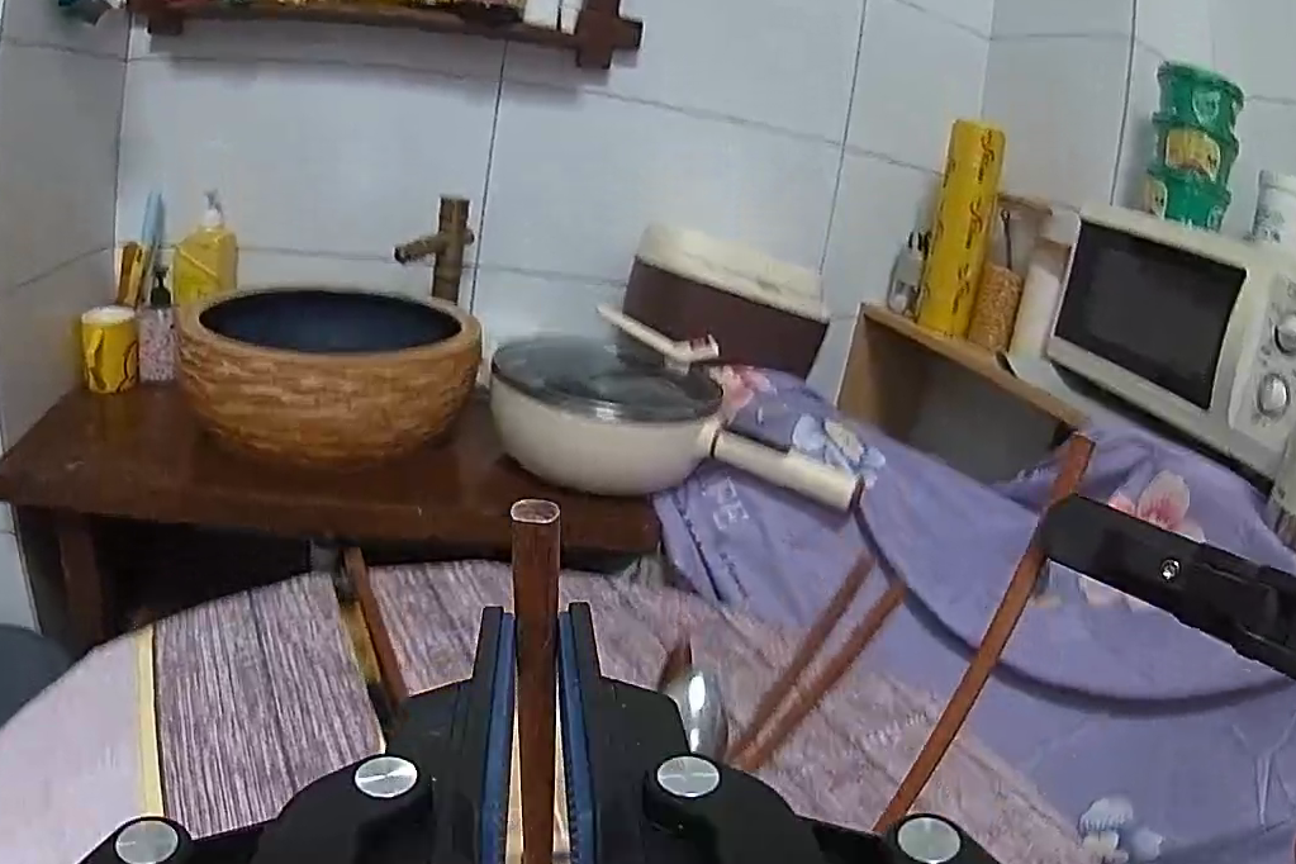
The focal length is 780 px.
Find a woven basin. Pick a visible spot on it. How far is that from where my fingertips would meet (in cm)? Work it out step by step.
Where the fingertips would meet: at (538, 629), depth ≈ 13.1 cm
Woven basin: at (304, 378), depth ≈ 78.3 cm
Ahead = object depth - fingertip depth = 78.3 - 13.1 = 65.2 cm
Right of the fingertips ≈ -24.4 cm
Down from the fingertips ≈ -8.5 cm
Distance = sqrt(ahead^2 + right^2 + down^2) = sqrt(65.2^2 + (-24.4)^2 + (-8.5)^2) = 70.1 cm
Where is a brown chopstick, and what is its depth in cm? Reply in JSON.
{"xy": [1030, 571], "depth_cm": 17.8}
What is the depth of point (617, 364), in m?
0.97
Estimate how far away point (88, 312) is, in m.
1.00
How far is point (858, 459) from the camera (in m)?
0.88
